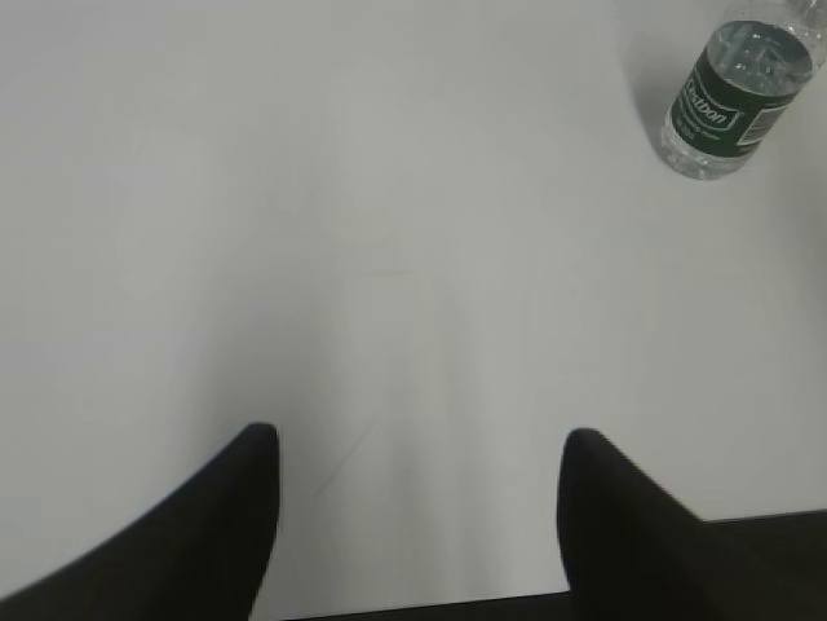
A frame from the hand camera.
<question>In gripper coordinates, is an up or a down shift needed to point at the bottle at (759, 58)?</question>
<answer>Up</answer>
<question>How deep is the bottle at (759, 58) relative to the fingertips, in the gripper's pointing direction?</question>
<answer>11.2 inches</answer>
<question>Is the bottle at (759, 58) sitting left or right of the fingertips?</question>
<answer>Right</answer>
